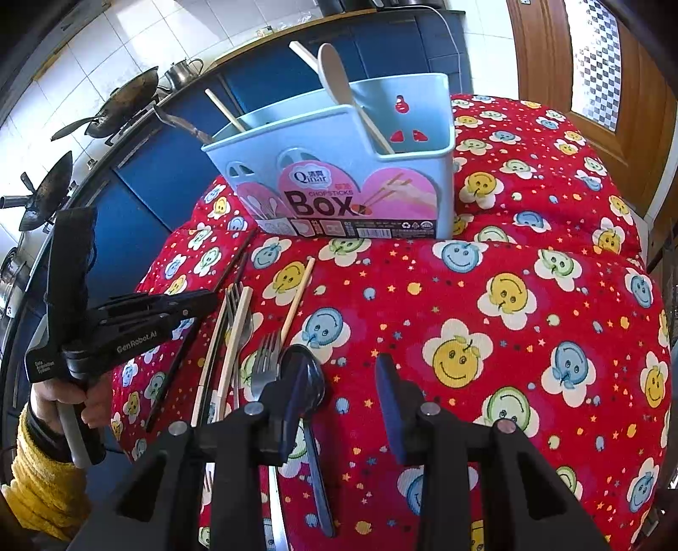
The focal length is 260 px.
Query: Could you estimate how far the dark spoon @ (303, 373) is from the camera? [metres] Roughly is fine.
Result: The distance from the camera to the dark spoon @ (303, 373) is 0.11 metres.
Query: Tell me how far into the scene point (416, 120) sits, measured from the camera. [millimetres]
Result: Relative to the camera, point (416, 120) sits at a depth of 156 millimetres.
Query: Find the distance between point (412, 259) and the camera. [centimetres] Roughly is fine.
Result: Measured from the camera, point (412, 259) is 18 centimetres away.
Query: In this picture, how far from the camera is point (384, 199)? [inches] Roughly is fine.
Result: The camera is separated from point (384, 199) by 6 inches.
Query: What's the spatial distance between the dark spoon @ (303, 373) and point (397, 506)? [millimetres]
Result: The direct distance between the dark spoon @ (303, 373) and point (397, 506) works out to 89 millimetres.
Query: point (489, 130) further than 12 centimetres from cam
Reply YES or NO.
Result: YES
